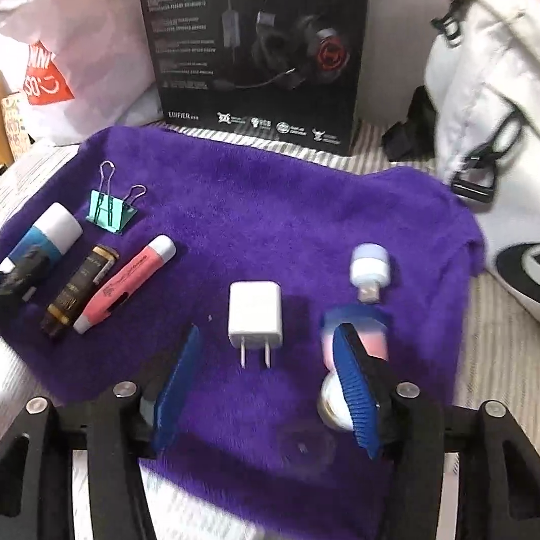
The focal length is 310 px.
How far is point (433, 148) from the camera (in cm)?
26.9
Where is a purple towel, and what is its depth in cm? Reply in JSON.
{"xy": [260, 220], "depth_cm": 22.5}
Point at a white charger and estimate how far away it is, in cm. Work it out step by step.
Location: (255, 316)
Endpoints: (255, 281), (255, 349)
Apparent span = 349 - 281 = 68 px
Physical span ~ 3.7 cm
Distance = focal length * physical span / apparent span = 310 * 3.7 / 68 = 16.9 cm
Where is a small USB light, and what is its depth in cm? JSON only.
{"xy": [369, 271], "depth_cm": 17.5}
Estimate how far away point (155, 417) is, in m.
0.067
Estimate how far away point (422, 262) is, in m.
0.187
